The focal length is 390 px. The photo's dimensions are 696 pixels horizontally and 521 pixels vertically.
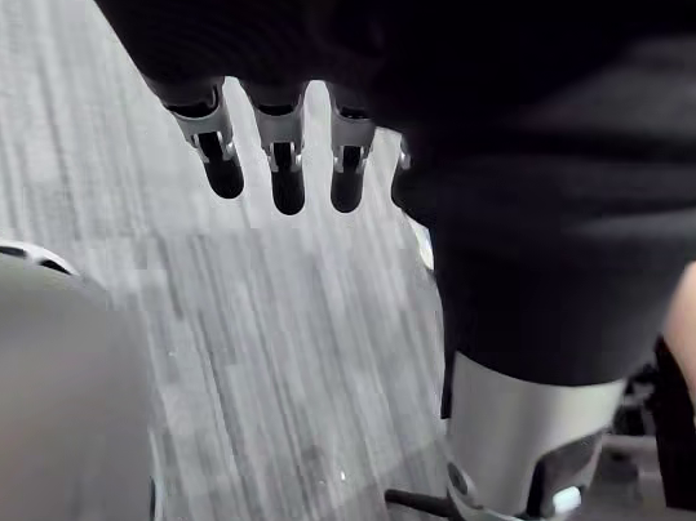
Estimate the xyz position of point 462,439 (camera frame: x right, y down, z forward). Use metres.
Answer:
(0.022, 0.034, 0.073)

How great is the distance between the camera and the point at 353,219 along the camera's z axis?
902 mm

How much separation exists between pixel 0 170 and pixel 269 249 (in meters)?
0.39

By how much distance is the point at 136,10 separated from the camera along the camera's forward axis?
0.06 m

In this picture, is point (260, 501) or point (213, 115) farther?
point (260, 501)

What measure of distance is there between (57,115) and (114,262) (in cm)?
22.7

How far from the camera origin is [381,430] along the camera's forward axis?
0.81m

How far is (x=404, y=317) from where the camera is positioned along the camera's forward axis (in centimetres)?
93.0

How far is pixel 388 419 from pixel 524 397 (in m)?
0.84

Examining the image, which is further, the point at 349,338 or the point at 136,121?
the point at 349,338

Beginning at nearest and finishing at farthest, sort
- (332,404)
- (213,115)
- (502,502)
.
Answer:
(502,502)
(213,115)
(332,404)

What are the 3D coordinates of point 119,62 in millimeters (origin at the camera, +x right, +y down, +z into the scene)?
(-373, -323, 653)

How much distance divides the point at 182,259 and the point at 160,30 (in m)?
0.64

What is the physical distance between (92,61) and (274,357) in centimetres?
56.4

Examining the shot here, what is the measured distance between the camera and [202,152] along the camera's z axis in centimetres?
15.5

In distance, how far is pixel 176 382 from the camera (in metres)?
0.61

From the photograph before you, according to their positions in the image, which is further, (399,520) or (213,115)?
(399,520)

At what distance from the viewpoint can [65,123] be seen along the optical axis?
0.59 metres

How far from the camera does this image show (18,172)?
0.54m

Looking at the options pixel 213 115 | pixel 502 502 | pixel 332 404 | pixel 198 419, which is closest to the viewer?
pixel 502 502

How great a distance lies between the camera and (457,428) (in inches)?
2.92

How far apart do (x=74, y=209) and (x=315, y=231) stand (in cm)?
41.2

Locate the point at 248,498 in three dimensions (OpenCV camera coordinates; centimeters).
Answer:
(-15.9, 38.2, 63.0)
